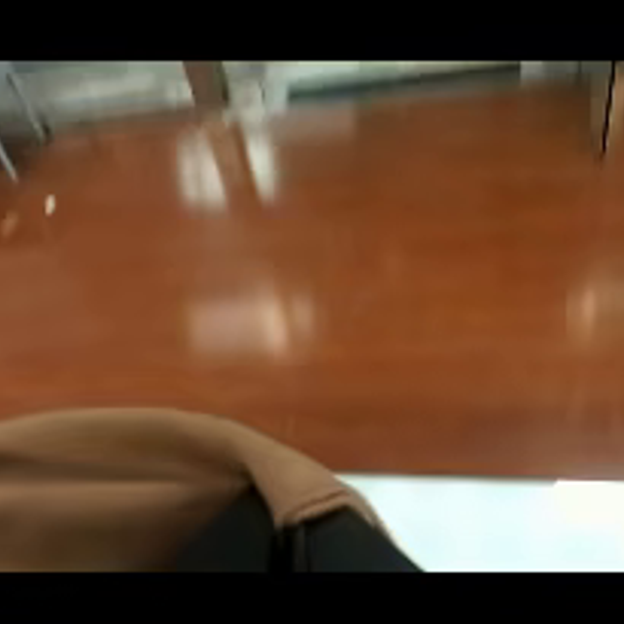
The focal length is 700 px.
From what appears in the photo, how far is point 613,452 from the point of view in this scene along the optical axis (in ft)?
2.737

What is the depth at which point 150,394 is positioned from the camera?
3.406 feet

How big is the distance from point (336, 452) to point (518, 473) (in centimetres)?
22.1

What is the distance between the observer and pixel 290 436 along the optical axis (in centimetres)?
91.7

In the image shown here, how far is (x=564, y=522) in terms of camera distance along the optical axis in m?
0.747

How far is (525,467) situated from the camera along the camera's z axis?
83.2cm

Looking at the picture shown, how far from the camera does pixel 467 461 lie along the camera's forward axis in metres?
0.848

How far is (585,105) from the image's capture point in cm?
142.5

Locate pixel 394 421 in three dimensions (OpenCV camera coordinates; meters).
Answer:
(0.107, 0.143, 0.909)

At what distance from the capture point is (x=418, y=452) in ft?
2.843

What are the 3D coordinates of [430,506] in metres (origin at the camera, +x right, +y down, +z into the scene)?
(0.133, 0.218, 0.776)

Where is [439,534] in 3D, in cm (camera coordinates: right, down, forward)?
(13.9, 24.1, 75.1)

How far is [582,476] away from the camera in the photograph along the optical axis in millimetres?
812
